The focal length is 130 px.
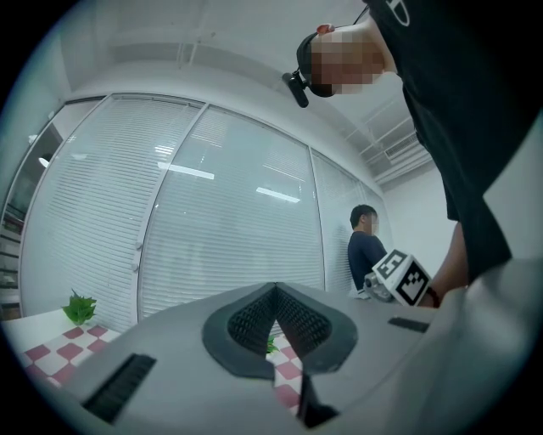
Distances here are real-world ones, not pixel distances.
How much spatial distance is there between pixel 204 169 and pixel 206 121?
43.2 centimetres

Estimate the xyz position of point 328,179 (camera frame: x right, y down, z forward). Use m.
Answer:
(0.624, -0.435, 1.322)

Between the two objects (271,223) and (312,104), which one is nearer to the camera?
(271,223)

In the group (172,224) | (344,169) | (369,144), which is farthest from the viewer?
(369,144)

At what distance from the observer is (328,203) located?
1.194 meters

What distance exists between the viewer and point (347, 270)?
1.095 meters

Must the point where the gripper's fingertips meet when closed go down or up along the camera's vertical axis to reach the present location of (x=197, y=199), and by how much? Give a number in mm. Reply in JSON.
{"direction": "up", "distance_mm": 157}

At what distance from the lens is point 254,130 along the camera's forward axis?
935mm

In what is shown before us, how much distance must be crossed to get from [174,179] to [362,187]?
2439 mm

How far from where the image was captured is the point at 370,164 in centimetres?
270.7

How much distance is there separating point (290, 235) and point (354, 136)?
288.8 cm

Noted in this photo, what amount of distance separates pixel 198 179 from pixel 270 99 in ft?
4.876

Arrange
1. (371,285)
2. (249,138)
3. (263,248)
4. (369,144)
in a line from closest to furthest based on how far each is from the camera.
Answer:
(371,285)
(263,248)
(249,138)
(369,144)

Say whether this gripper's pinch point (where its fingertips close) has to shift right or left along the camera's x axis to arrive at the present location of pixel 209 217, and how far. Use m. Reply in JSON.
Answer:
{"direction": "left", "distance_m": 0.336}

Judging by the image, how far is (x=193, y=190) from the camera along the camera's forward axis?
0.614m

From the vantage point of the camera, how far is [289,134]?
1145 millimetres

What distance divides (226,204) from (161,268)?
46.2 centimetres

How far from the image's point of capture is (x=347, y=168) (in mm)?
1692

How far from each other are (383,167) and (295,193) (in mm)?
3115

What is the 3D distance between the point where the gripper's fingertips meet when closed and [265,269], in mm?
645

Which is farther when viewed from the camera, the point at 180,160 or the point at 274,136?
the point at 274,136

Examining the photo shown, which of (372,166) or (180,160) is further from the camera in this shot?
(372,166)

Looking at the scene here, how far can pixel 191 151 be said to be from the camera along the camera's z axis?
0.648 meters

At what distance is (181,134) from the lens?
24.84 inches

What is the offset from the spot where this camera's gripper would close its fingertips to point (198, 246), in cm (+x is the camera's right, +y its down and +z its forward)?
(-37.0, 8.5, 46.3)

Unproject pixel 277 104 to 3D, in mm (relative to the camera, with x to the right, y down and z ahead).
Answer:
(57, -1470, 1315)

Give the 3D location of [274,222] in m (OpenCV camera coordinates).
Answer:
(0.012, 0.022, 0.816)
